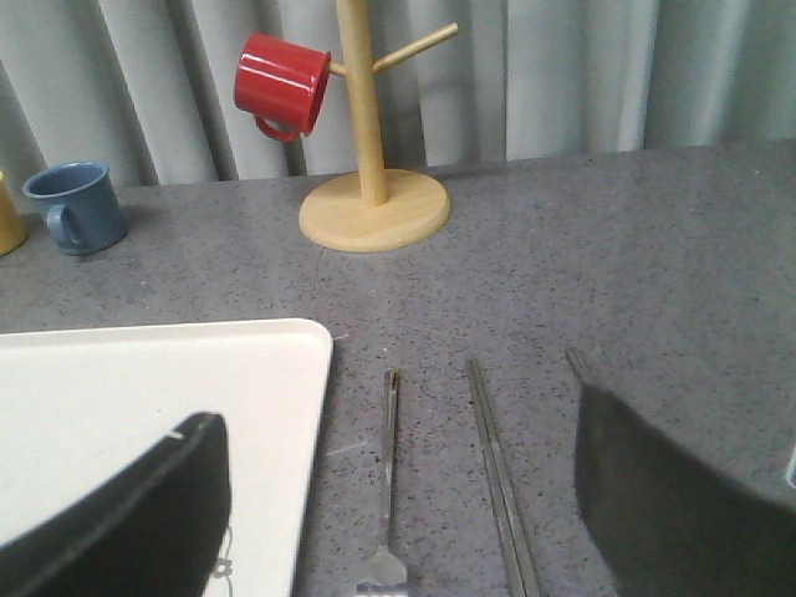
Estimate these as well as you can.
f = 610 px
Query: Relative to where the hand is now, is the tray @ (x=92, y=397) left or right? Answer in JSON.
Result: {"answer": "left"}
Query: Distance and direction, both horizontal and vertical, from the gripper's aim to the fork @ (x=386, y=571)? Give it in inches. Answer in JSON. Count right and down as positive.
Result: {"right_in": 0, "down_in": 7}
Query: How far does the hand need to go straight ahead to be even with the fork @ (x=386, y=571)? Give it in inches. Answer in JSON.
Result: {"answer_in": 5}
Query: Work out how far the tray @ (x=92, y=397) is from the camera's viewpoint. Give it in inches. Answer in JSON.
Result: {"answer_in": 17}
